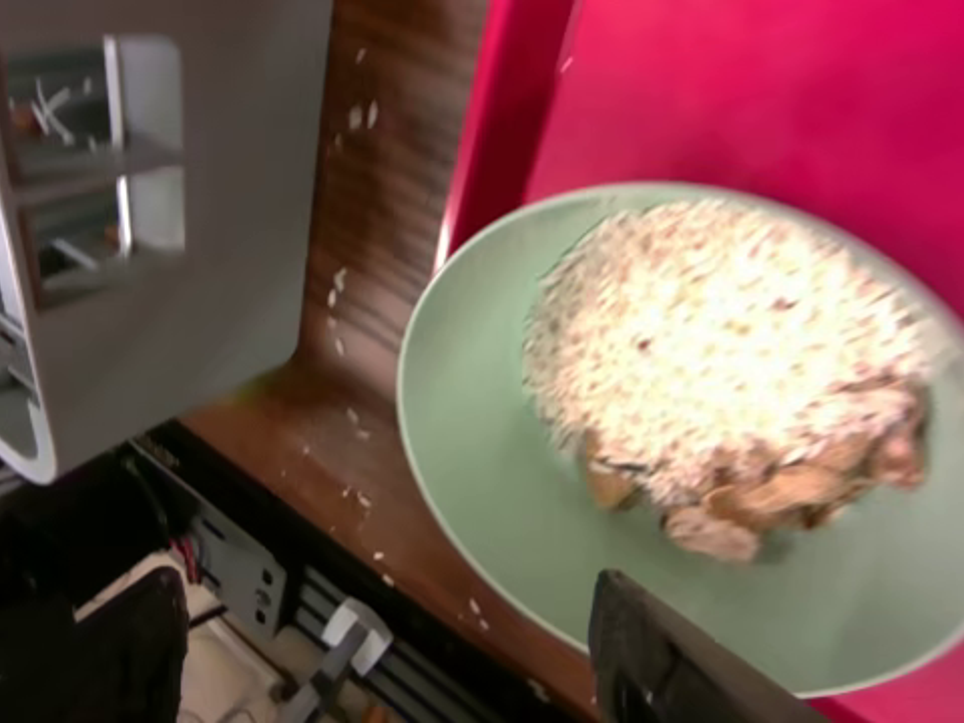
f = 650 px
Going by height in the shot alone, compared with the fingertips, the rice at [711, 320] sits higher.
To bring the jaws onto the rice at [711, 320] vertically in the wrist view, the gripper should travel 15 mm up.
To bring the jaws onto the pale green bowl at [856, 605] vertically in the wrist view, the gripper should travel 47 mm down.
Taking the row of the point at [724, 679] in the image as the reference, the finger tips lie above it.
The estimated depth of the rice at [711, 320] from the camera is 155 mm.
